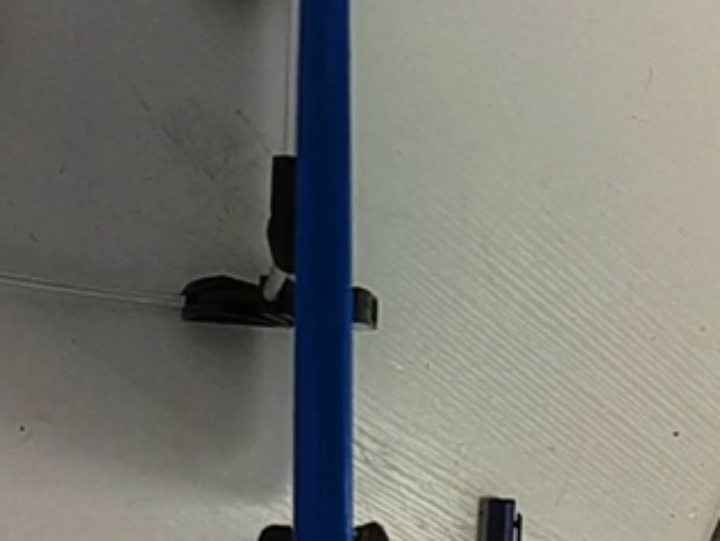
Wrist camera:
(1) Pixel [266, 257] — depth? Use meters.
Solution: 0.306 meters
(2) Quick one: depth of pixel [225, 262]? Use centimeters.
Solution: 30.0 centimeters
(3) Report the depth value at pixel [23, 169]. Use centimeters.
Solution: 27.8 centimeters
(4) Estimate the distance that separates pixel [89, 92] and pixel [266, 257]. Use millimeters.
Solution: 99 millimeters
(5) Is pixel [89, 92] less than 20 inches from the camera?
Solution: yes
